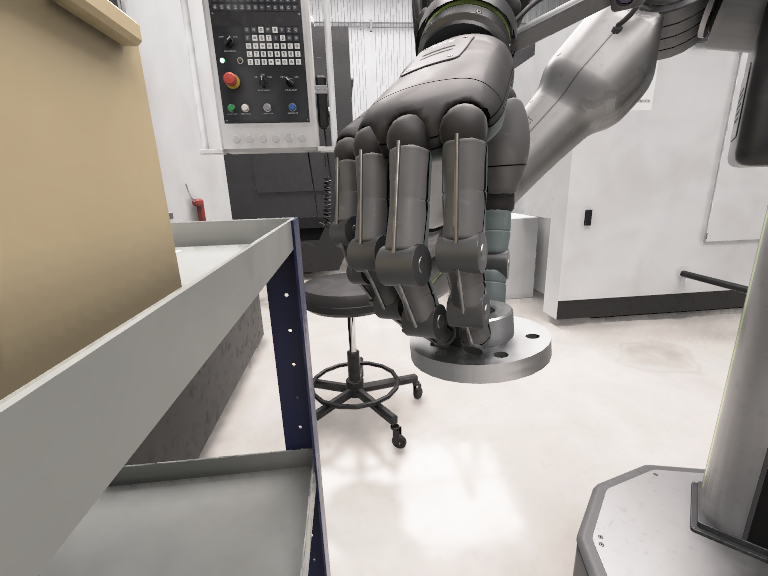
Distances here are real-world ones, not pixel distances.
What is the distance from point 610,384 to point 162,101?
7.016 ft

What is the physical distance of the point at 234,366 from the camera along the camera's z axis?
5.532ft

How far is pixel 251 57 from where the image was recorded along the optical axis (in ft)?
4.000

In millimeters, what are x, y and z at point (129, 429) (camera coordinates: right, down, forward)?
(-70, 39, 103)

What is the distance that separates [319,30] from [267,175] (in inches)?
58.05

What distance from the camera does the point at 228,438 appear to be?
4.543 feet

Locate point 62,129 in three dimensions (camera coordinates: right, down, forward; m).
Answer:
(-0.109, -0.054, 0.127)

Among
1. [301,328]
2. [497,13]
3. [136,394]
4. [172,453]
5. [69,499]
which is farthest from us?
[172,453]

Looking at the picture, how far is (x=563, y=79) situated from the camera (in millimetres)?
460

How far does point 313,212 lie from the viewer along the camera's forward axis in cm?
407.6

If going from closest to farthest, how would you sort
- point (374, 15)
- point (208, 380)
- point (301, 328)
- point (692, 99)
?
point (301, 328) < point (208, 380) < point (692, 99) < point (374, 15)

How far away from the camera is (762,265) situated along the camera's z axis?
56.8 centimetres

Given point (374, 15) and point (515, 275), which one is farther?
point (374, 15)

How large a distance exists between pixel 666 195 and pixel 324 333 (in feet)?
7.145

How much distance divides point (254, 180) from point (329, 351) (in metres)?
2.588

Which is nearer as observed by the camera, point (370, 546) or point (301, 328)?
point (301, 328)

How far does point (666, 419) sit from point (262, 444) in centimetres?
150.3

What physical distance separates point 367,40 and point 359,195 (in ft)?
29.723

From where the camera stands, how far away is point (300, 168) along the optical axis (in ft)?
12.888

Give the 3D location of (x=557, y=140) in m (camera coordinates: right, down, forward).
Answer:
(0.216, -0.184, 0.467)

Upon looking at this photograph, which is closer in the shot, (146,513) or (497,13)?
(497,13)

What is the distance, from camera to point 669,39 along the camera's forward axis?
448 mm

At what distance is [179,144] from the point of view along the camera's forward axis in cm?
148.0
